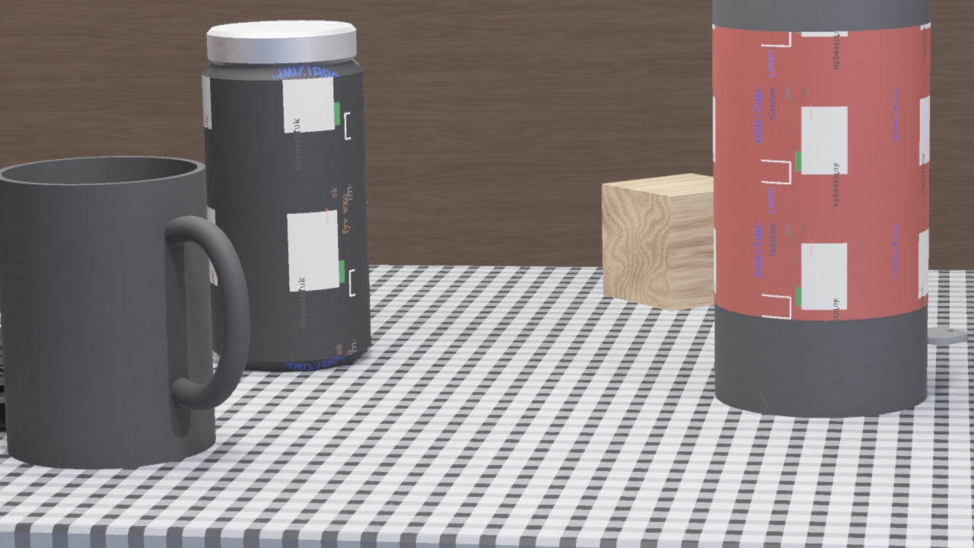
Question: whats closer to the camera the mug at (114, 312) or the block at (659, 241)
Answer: the mug

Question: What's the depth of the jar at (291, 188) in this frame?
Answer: 117.3 cm

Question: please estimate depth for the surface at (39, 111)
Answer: 419.8 cm

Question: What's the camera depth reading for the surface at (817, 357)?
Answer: 108.1 cm

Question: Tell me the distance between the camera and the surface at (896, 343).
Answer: 108.8 cm

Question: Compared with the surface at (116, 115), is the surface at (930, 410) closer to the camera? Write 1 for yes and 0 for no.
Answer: 1

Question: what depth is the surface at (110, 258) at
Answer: 101.2 cm

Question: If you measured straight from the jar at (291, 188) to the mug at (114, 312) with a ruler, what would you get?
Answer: 17.4 cm

